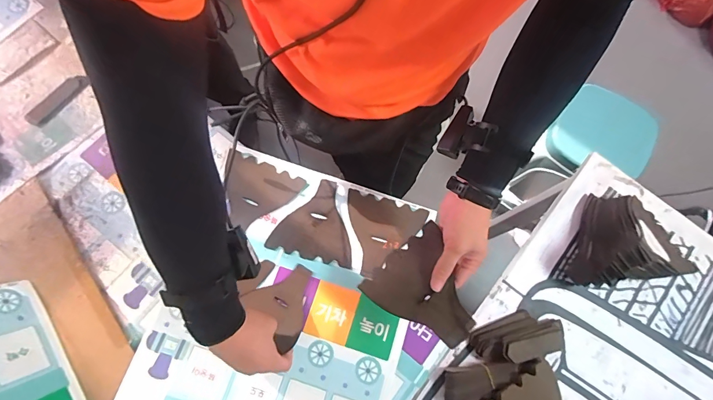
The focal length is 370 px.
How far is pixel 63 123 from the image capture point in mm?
701

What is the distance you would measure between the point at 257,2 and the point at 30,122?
0.568 meters

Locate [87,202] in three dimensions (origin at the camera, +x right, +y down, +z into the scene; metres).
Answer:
(-0.474, 0.004, 0.654)

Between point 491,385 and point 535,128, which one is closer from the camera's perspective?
point 535,128

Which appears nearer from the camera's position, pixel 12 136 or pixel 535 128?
pixel 535 128

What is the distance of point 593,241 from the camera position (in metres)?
0.626

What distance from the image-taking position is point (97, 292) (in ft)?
2.000

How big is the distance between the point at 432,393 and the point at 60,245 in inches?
26.05

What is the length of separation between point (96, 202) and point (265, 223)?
0.994 ft

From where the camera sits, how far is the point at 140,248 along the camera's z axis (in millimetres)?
639

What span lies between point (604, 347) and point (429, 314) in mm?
344

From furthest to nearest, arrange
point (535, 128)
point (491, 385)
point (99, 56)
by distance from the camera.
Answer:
point (491, 385) → point (535, 128) → point (99, 56)

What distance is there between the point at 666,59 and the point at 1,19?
2.655 meters

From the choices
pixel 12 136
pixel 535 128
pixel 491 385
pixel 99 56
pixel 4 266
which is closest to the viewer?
pixel 99 56

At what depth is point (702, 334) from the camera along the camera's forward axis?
62.9cm

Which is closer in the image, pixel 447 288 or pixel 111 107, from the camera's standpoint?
pixel 111 107

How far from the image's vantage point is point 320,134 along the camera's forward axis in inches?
21.79

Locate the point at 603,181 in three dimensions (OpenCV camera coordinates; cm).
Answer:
(46.0, -3.4, 69.0)

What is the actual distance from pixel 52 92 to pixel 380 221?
0.676 metres

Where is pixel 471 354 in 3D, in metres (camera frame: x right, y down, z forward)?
(0.187, 0.250, 0.601)

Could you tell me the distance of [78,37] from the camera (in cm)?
26.1

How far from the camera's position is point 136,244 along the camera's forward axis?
25.34 inches

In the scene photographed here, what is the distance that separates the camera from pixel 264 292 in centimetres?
61.5
